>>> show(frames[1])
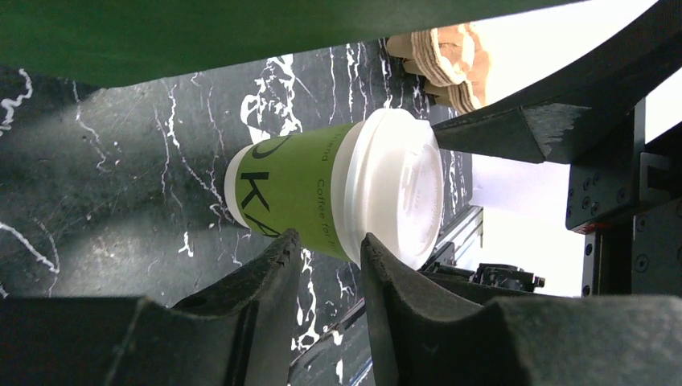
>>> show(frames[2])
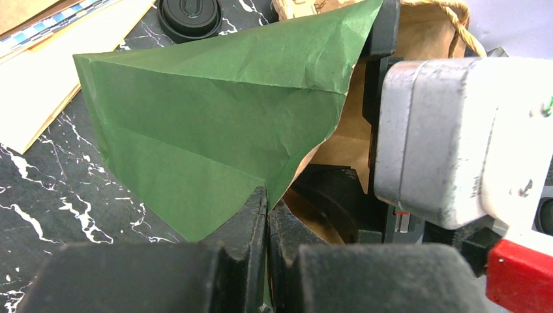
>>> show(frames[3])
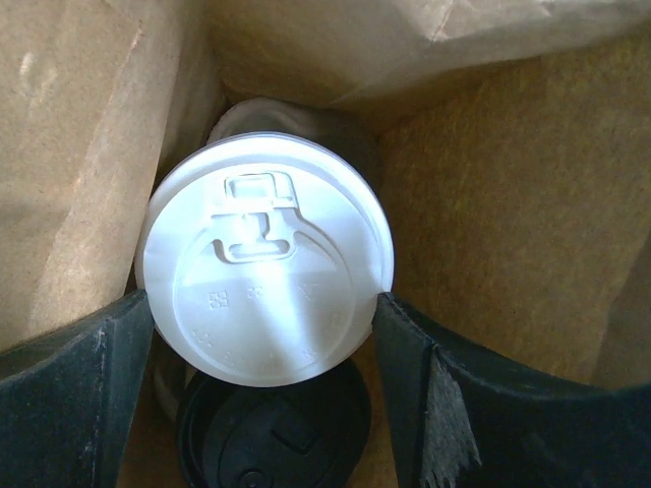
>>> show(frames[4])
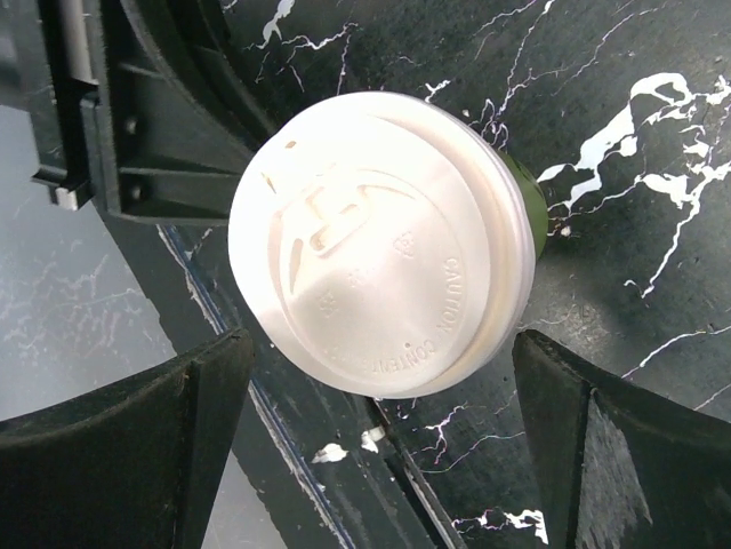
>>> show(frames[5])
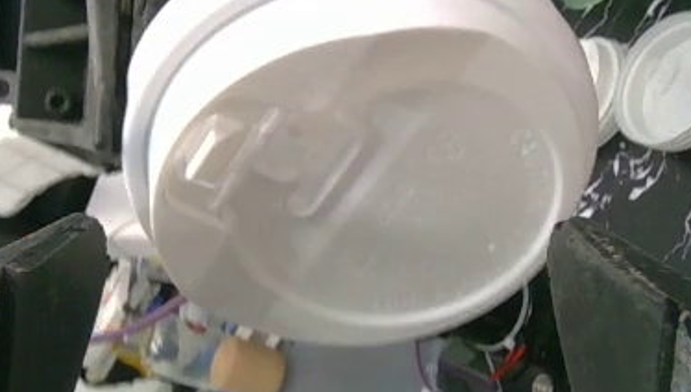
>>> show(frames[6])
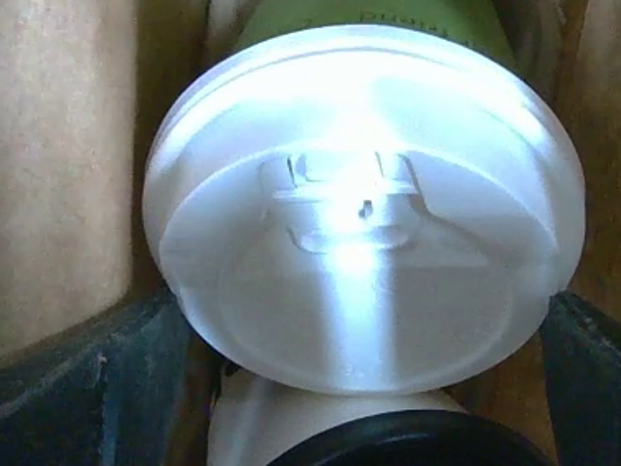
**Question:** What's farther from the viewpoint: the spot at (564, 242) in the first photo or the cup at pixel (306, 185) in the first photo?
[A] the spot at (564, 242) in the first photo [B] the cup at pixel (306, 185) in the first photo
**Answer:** A

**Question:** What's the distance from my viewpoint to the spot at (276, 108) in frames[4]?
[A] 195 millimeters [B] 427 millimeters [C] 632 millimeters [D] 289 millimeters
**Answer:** D

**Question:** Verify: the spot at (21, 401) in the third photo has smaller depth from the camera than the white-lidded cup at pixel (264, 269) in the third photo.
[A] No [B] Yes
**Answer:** B

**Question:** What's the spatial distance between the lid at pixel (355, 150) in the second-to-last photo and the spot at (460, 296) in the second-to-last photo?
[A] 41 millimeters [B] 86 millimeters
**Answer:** A

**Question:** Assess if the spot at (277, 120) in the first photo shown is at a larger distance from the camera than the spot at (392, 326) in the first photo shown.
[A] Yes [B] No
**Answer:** A

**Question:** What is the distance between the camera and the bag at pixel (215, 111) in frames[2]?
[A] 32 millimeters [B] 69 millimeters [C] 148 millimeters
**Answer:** C

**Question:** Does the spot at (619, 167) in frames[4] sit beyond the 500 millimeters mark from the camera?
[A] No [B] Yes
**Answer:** A

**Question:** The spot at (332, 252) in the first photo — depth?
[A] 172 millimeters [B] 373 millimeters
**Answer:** A

